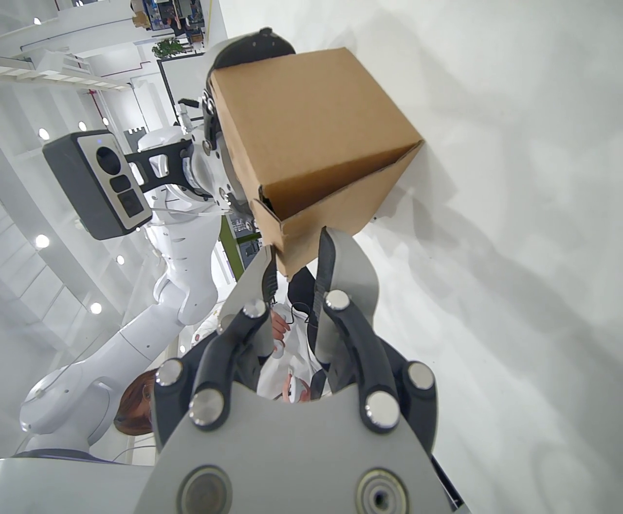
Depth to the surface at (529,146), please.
6.7 centimeters.

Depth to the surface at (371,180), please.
10.7 centimeters.

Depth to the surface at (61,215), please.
389.8 centimeters.

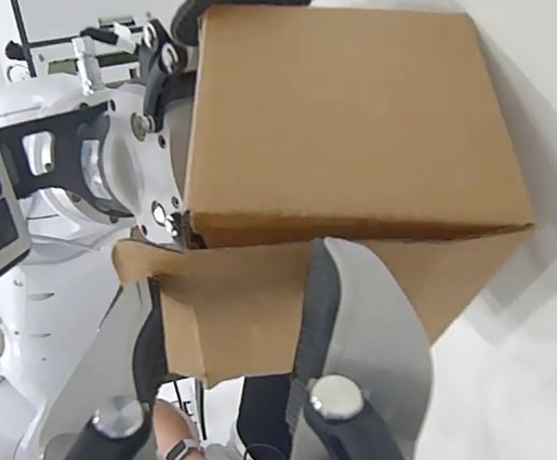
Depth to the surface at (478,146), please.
14.0 centimeters.

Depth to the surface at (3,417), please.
46.0 centimeters.

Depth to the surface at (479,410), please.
20.8 centimeters.

